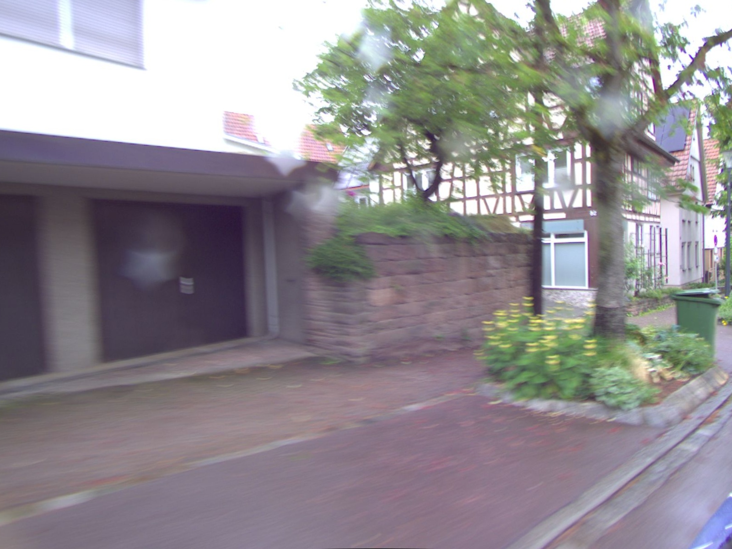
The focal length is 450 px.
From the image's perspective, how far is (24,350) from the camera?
608 centimetres

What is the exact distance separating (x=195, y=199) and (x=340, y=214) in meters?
2.45

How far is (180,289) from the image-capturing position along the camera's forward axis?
7.48 meters

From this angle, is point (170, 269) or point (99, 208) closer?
point (99, 208)

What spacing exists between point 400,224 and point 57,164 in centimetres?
441

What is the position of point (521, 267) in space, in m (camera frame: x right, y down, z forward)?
(3.08, -0.13, 8.88)

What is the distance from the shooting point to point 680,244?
2319cm

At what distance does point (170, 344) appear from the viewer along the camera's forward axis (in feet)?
24.0

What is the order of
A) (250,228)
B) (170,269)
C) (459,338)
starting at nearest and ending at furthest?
(170,269) → (459,338) → (250,228)

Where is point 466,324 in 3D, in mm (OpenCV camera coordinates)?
(1776, 838, 7926)

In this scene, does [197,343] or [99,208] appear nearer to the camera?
[99,208]

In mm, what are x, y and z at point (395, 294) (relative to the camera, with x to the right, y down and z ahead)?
(448, 289, 6913)

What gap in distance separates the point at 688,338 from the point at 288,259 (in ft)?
19.7

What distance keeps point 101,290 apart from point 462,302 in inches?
222

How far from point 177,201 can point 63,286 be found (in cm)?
201

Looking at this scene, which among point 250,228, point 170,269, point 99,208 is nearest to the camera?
point 99,208

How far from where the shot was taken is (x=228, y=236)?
26.3 ft

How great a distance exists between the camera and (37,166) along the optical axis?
209 inches

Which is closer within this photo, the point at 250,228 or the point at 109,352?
the point at 109,352

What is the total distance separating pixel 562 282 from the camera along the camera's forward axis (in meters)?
15.0

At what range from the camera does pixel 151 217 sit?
282 inches

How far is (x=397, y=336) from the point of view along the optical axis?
692 centimetres

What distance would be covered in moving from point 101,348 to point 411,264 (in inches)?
185
